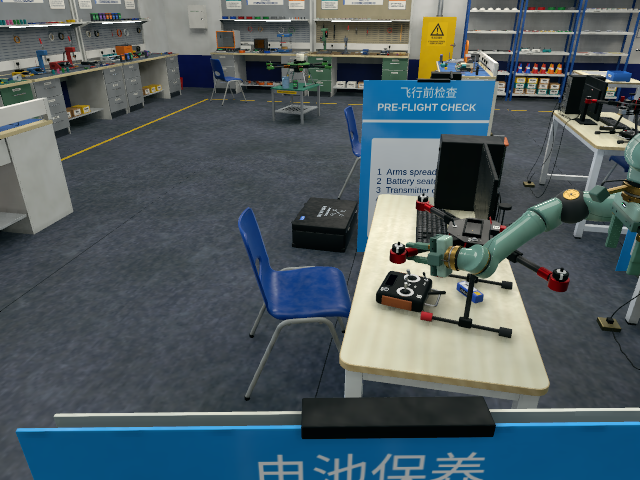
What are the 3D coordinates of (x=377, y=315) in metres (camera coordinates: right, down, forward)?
(0.185, 0.243, 1.531)

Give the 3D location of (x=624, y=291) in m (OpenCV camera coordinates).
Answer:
(1.966, 0.332, 3.068)

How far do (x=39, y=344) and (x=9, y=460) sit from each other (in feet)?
2.57

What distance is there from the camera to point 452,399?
0.52m

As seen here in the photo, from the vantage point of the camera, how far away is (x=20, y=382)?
2.31 meters

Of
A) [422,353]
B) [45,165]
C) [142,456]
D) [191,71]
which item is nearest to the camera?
[142,456]

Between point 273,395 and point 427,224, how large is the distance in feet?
3.52

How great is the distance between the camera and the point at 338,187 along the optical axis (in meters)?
4.84

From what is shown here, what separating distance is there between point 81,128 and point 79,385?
5983 mm

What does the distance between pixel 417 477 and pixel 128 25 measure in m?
10.38

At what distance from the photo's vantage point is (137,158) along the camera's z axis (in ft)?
18.92

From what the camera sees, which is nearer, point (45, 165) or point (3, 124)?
point (3, 124)

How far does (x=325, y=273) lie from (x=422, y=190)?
3.763ft

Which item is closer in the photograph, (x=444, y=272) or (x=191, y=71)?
(x=444, y=272)

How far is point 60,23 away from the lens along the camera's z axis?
7076 millimetres

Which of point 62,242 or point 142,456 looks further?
point 62,242

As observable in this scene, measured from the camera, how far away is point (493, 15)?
9.21 metres

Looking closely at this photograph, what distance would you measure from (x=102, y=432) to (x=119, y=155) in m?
5.98

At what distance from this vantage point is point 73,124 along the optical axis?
7.45 meters

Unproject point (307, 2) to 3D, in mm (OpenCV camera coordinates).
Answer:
(-256, -4864, 9733)

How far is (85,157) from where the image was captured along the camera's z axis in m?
5.80

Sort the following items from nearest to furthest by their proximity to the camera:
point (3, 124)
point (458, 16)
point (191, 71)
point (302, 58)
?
point (3, 124), point (302, 58), point (458, 16), point (191, 71)

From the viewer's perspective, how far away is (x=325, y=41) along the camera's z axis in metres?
9.70
